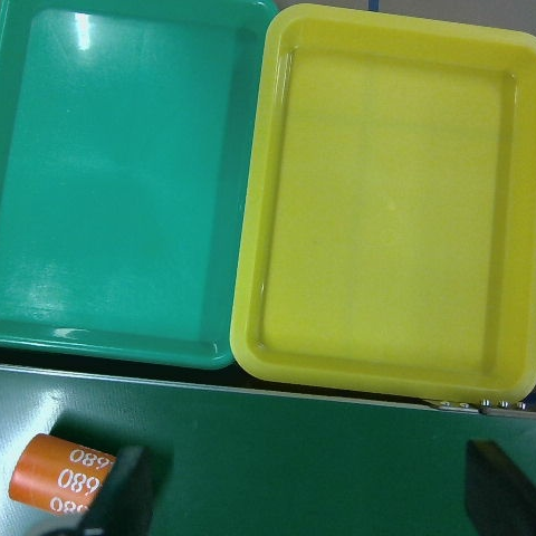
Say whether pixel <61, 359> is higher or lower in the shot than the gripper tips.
Higher.
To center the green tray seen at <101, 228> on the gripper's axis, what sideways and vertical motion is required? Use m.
Left 0.159 m, up 0.059 m.
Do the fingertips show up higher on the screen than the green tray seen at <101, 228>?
No.
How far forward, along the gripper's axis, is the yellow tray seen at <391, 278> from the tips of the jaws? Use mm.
308 mm.
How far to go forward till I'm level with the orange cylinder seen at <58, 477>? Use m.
0.184 m.
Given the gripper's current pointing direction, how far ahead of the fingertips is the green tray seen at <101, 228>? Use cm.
30.9 cm.
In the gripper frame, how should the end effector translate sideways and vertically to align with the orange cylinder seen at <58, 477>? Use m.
Left 0.155 m, down 0.107 m.
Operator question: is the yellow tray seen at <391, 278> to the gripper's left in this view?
No.
